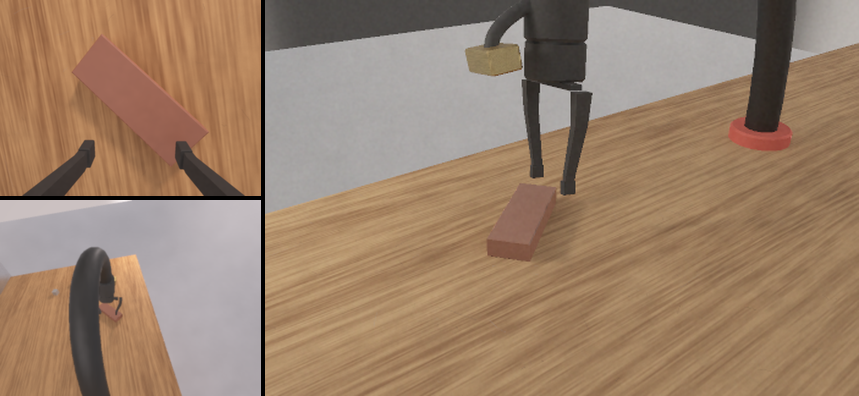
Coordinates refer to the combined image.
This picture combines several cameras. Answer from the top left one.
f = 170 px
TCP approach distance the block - 2.4 centimetres
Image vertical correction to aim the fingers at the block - up
